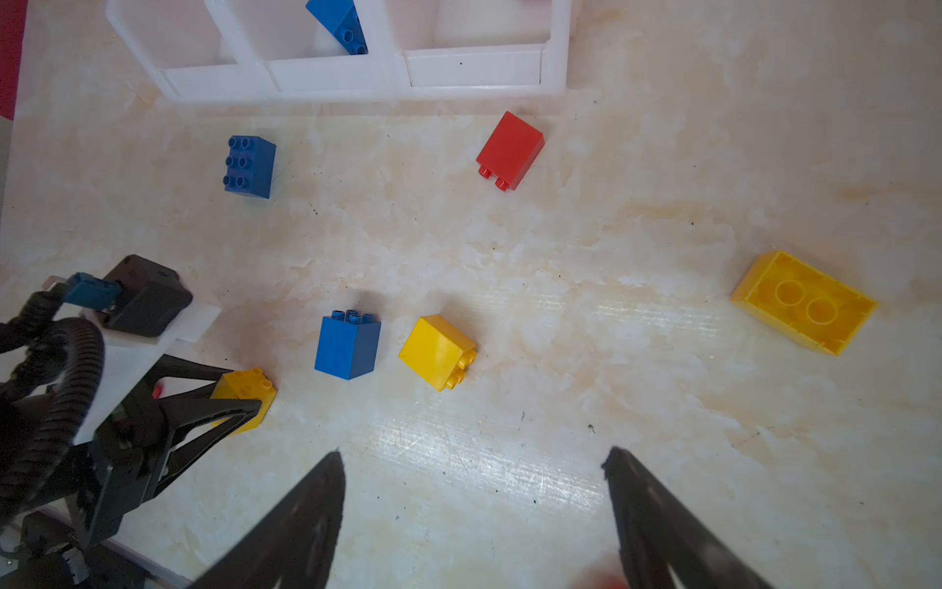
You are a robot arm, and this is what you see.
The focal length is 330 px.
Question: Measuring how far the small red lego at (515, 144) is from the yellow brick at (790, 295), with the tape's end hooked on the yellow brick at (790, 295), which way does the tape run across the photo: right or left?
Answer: left

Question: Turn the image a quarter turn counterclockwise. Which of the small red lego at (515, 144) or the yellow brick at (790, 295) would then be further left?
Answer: the small red lego

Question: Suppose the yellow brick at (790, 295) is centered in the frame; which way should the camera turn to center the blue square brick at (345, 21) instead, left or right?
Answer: left

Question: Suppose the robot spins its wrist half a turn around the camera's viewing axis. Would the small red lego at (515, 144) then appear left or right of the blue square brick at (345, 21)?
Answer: left

